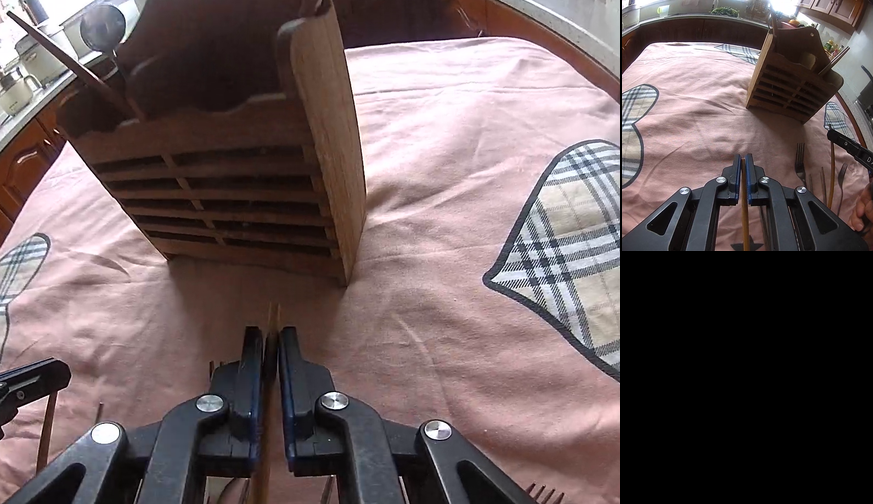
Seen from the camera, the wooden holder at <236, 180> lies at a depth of 14.7 cm.
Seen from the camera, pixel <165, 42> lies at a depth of 15.0 cm.
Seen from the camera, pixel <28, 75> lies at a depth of 94.4 cm.
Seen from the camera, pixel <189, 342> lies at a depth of 18.7 cm.
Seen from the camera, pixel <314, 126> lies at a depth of 11.6 cm.
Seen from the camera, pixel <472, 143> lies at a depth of 23.8 cm.
